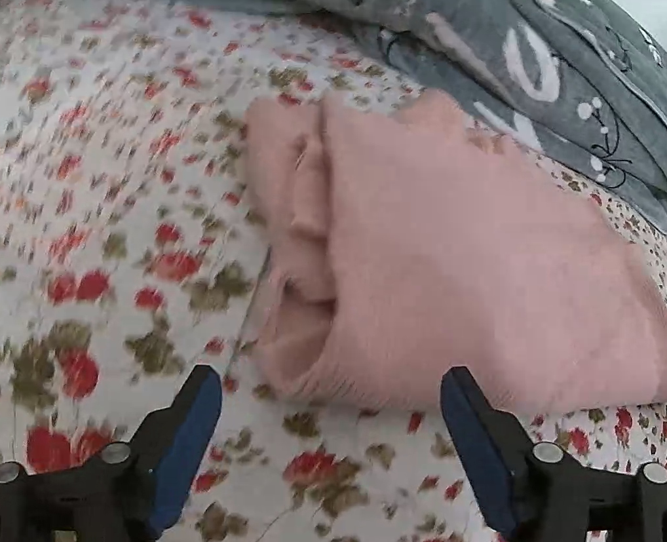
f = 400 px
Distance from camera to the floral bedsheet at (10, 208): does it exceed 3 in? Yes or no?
yes
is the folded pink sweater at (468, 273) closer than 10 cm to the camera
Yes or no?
no
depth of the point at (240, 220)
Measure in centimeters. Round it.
The camera is 22 cm from the point at (240, 220).
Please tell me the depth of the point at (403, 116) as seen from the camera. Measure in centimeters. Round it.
33 cm, roughly.
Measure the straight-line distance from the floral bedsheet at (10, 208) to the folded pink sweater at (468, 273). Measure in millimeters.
I get 265 mm.
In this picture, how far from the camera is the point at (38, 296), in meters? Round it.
0.15 m, roughly.
